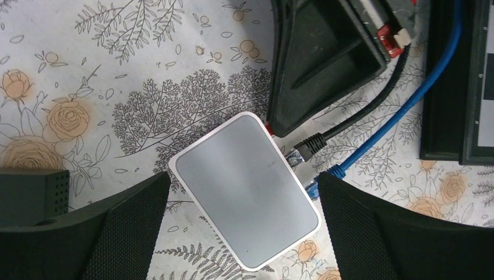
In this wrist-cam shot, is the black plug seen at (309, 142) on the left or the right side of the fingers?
Right
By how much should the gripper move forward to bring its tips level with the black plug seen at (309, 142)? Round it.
4 cm
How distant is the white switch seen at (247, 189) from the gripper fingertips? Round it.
3 cm
